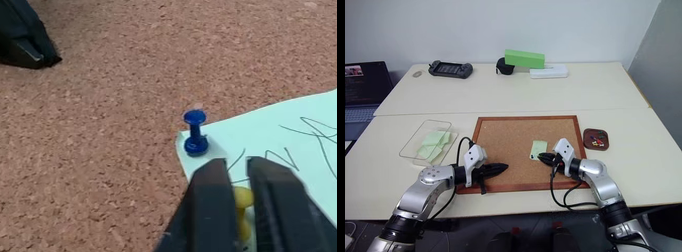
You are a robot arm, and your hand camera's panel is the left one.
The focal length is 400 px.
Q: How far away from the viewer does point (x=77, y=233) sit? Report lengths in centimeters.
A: Estimated at 11.0 cm.
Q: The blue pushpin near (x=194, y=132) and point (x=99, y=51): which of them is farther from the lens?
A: Looks like point (x=99, y=51).
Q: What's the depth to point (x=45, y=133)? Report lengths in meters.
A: About 0.141 m from the camera.
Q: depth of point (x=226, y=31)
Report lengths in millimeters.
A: 178 mm, roughly.
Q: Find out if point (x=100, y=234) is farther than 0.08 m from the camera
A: Yes.
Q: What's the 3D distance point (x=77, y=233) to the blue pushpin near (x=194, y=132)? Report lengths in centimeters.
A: I'd say 4.4 cm.
